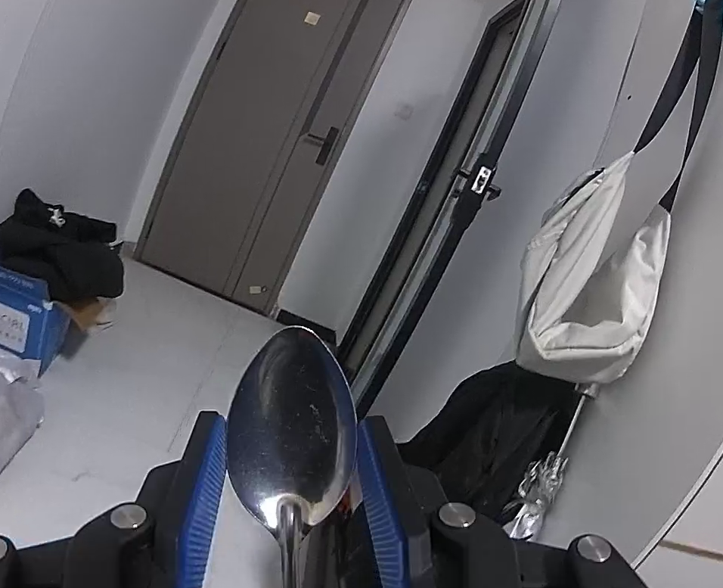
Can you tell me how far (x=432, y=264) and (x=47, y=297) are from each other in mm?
978

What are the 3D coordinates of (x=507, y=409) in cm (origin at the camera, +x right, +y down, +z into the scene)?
(19.5, 14.6, 57.9)

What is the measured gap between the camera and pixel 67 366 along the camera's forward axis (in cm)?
125.1

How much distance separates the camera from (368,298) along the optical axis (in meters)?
2.347

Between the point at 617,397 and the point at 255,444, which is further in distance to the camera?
the point at 617,397

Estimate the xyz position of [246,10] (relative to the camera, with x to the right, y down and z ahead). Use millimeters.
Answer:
(-561, -1552, 2143)

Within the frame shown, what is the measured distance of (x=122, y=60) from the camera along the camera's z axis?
141.8 centimetres

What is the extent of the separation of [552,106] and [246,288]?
194.8 cm

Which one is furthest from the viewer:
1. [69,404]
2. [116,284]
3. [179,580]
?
[116,284]

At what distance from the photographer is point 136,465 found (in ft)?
3.413

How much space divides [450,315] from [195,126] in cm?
184.3

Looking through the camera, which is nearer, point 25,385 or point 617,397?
point 617,397

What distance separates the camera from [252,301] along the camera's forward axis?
2.580 m

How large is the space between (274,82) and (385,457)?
2508mm

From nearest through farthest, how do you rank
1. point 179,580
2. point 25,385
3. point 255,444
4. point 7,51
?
1. point 179,580
2. point 255,444
3. point 7,51
4. point 25,385

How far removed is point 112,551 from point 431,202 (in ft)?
7.098

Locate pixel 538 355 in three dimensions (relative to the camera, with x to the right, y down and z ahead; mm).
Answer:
(211, 69, 520)

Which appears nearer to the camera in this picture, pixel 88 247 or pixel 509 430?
pixel 509 430

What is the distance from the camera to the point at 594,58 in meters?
0.896

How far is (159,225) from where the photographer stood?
7.922 feet

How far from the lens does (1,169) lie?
37.79 inches

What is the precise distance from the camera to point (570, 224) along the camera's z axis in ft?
1.769

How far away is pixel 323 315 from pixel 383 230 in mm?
587
